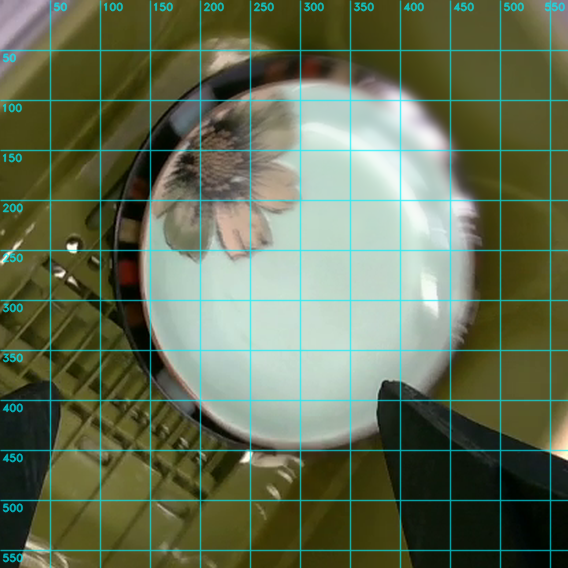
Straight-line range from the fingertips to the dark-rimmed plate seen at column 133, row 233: 14.9 centimeters.
